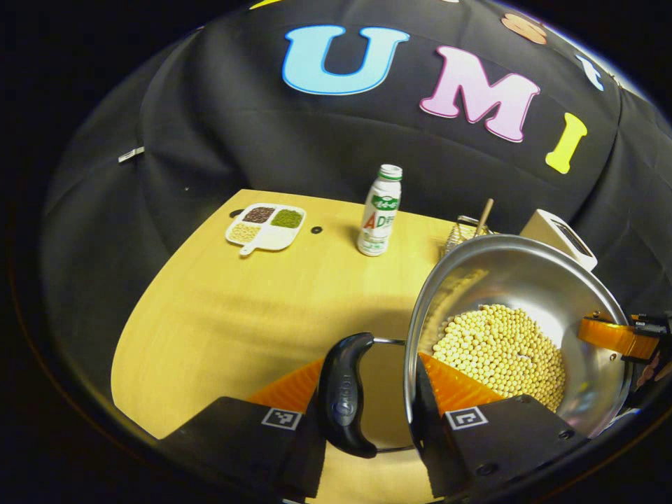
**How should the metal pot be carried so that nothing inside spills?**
Keep it level and move slowly

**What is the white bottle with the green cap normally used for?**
Holding a drink

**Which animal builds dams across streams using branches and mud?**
A beaver

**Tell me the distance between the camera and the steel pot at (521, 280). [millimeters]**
183 mm

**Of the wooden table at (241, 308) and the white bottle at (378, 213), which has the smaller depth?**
The wooden table

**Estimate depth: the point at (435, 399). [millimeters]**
70 mm

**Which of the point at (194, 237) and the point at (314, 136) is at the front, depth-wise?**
The point at (194, 237)

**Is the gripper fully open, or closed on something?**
Closed on the pot's handle

